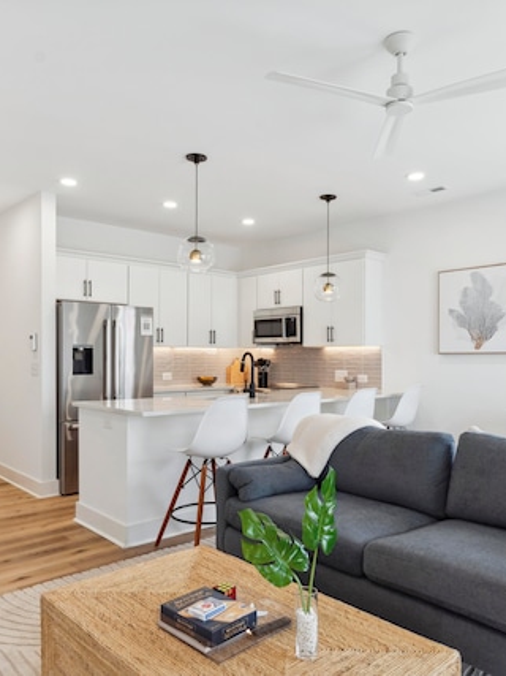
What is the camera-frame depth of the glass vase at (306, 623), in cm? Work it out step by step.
Edge pixels: (306, 588), (306, 660)
Real span parallel to the image plane ≈ 19.2 cm
Span in the image = 660 - 588 = 72 px
Focal length ≈ 560 px
Depth = focal length × real span / span in the image = 560 × 19.2 / 72 = 149.3 cm
